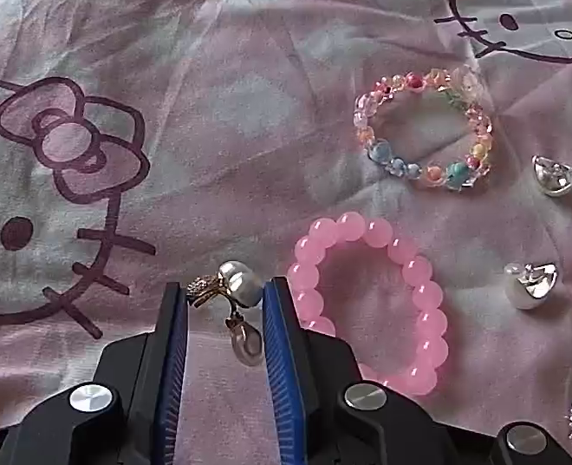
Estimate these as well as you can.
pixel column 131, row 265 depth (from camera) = 193 millimeters
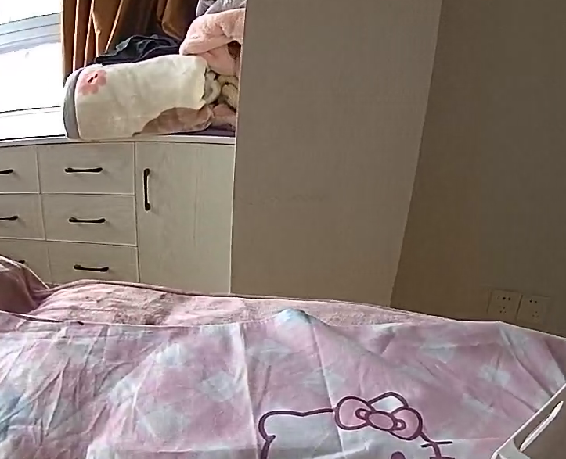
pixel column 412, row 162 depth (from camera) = 976 millimeters
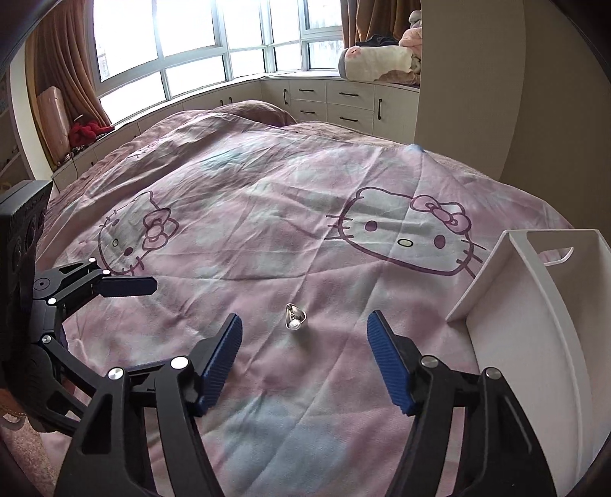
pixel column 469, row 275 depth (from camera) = 180 millimeters
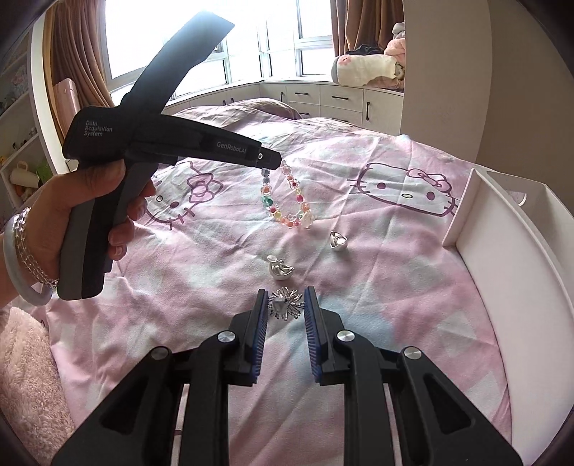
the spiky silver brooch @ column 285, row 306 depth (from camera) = 116 millimeters
